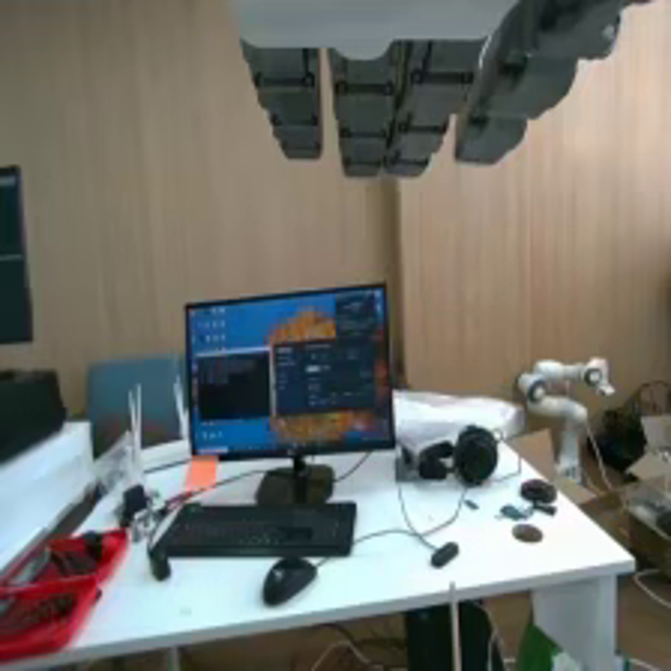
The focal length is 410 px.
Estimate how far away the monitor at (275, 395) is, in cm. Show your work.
Real size ≈ 53.6 cm
Opposite edges: (189, 400), (389, 389)
Apparent size = √((389 − 189)² + (400 − 389)²) = 200 px
Depth = focal length × real size / apparent size = 410 × 53.6 / 200 = 109.9 cm
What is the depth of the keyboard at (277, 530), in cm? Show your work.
Real size ≈ 42.7 cm
Opposite edges: (169, 530), (351, 530)
Apparent size = 351 − 169 = 182 px
Depth = focal length × real size / apparent size = 410 × 42.7 / 182 = 96.2 cm
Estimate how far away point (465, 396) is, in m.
2.683
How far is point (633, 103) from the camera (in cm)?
267.6
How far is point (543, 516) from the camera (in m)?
0.896
